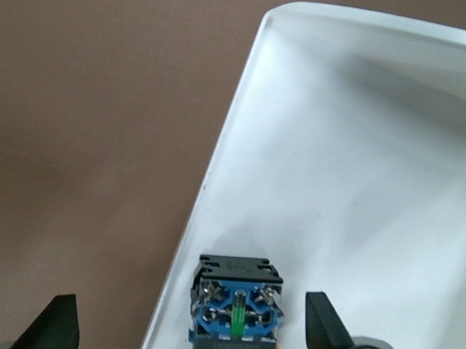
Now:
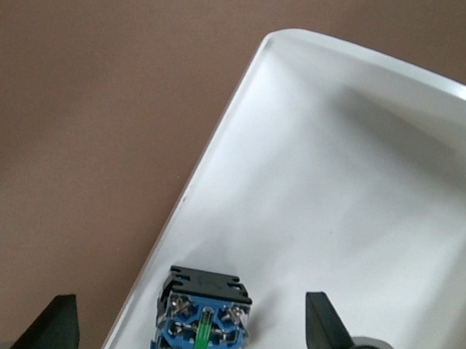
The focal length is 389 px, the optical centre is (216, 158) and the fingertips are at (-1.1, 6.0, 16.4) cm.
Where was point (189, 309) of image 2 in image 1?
[221, 294]
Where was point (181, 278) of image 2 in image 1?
[211, 265]
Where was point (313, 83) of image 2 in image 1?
[318, 55]
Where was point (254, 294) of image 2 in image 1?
[284, 273]
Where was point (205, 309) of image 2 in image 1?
[237, 292]
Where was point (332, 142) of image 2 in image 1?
[345, 113]
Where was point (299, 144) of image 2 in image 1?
[312, 120]
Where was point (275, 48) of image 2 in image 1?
[276, 25]
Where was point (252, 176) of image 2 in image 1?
[269, 156]
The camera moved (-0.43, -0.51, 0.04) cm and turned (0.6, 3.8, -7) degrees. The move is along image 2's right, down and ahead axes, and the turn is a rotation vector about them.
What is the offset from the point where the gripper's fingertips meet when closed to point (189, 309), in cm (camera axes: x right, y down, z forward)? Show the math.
Match in image 1: (221, 294)
Lens distortion: small
Corrected for the turn = (221, 294) rotated by (-0.6, -3.8, 7) degrees = (178, 297)
Disparity in y = 297 − 309 = -12 px
Pixels from centre = 297 − 158 = 139 px
Depth = (focal length × move down − pixels from centre × move ahead) / disparity = (389 × (-0.51) − 139 × 0.04) / (-12) = (-198.39 − 5.56) / (-12) = -203.95 / (-12) = 17.0 cm
Right of the camera = (x − centre x) × depth / focal length = (189 − 216) × 17.0 / 389 = -1.2 cm
Down from the camera = (y − centre y) × depth / focal length = (309 − 158) × 17.0 / 389 = 6.6 cm
Offset = (right, down, depth) − fingertips = (-1.2, 6.6, 17.0) − (-1.1, 6.0, 16.4) = (-0.1, 0.6, 0.6) cm
Would the fingertips close on that exact spot? maybe
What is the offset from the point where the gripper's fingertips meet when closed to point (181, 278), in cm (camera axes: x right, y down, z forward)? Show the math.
Match in image 1: (211, 265)
Lens distortion: small
Corrected for the turn = (211, 265) rotated by (-0.6, -3.8, 7) degrees = (172, 267)
Disparity in y = 267 − 278 = -11 px
Pixels from centre = 267 − 158 = 109 px
Depth = (focal length × move down − pixels from centre × move ahead) / disparity = (389 × (-0.51) − 109 × 0.04) / (-11) = (-198.39 − 4.36) / (-11) = -202.75 / (-11) = 18.4 cm
Right of the camera = (x − centre x) × depth / focal length = (181 − 216) × 18.4 / 389 = -1.7 cm
Down from the camera = (y − centre y) × depth / focal length = (278 − 158) × 18.4 / 389 = 5.7 cm
Offset = (right, down, depth) − fingertips = (-1.7, 5.7, 18.4) − (-1.1, 6.0, 16.4) = (-0.6, -0.3, 2.0) cm
Would the fingertips close on that exact spot? no
